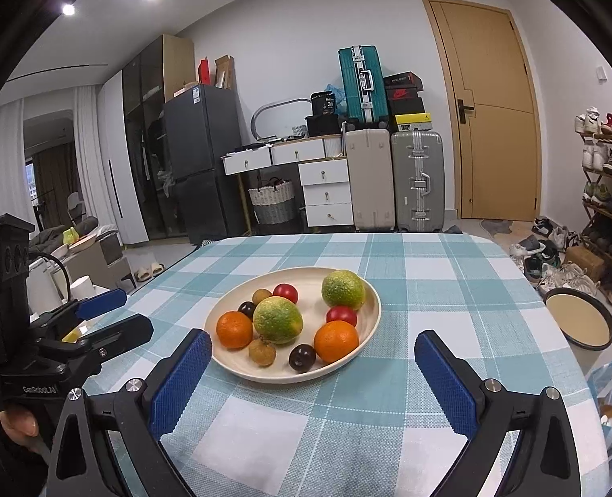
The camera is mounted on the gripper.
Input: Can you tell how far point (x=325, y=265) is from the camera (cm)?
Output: 42.0
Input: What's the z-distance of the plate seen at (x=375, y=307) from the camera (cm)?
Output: 25.5
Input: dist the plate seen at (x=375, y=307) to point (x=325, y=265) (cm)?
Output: 17.4
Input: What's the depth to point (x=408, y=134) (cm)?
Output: 137.5
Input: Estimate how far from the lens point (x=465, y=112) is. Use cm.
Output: 155.1
